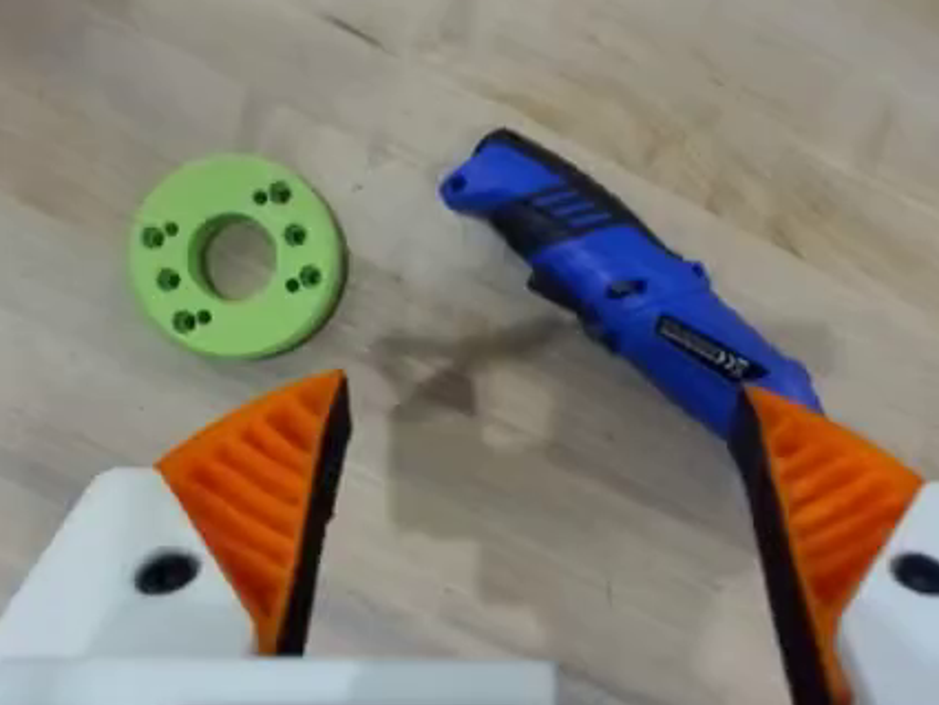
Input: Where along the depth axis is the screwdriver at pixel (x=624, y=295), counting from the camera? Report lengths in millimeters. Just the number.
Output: 297
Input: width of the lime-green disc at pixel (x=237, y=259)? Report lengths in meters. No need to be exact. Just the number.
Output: 0.08
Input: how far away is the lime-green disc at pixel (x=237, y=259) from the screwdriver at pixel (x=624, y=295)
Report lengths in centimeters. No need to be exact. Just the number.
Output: 16
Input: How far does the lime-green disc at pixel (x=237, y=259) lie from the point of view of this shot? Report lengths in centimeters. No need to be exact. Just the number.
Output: 33
